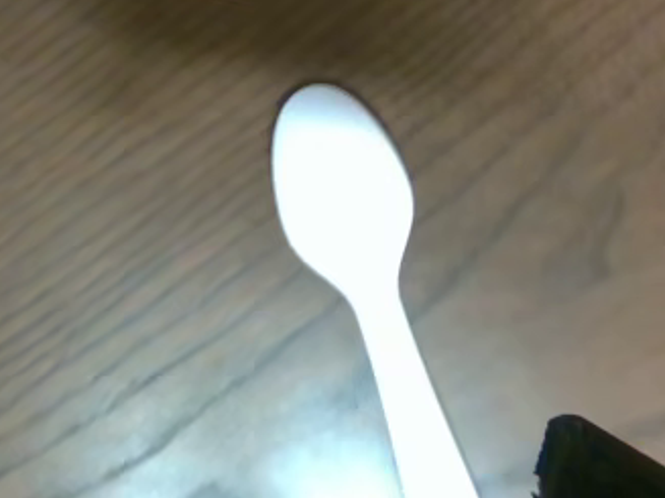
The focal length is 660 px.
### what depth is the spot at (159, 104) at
16.7 centimetres

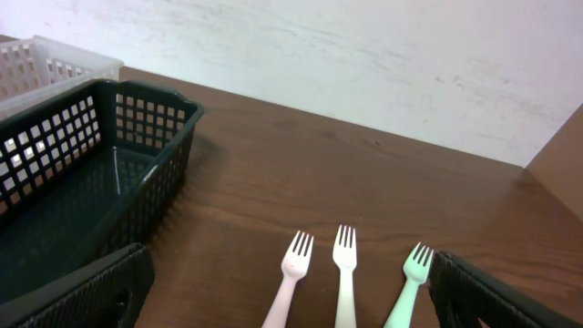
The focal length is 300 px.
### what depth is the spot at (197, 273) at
25.9 centimetres

